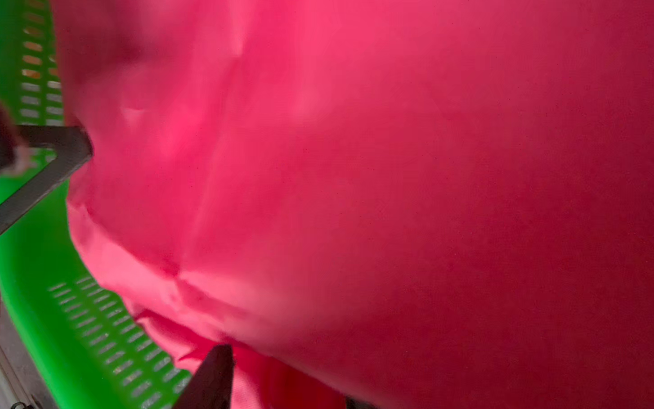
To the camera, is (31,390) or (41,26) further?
(31,390)

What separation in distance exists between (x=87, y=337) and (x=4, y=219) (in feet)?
0.23

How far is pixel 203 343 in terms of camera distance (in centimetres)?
10.9

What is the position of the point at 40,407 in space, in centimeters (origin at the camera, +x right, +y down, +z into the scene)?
(-41.0, 27.3, 38.6)

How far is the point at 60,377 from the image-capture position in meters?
0.12

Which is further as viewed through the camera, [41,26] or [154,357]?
[41,26]

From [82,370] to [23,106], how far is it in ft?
0.50

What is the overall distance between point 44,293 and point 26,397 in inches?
18.43

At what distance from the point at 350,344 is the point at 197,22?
0.08 metres

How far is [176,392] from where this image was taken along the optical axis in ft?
0.39

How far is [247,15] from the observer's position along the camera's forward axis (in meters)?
0.07

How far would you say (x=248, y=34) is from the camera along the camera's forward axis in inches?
2.61

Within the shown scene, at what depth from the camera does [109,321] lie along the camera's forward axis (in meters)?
0.14

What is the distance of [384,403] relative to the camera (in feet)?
0.24

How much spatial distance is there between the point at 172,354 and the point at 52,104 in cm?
17.1

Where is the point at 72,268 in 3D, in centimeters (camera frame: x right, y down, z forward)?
(-15.6, 3.7, 16.6)

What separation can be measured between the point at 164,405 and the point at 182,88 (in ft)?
0.37

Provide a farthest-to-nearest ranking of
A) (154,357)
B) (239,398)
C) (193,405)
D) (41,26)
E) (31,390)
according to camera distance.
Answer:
(31,390), (41,26), (154,357), (239,398), (193,405)

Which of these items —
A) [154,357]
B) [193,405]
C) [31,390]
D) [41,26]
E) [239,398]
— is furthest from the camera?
[31,390]

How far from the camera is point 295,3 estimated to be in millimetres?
59

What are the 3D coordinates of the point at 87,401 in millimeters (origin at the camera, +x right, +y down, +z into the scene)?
(-95, 73, 110)

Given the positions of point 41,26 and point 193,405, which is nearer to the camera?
point 193,405

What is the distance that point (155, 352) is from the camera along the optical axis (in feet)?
0.43
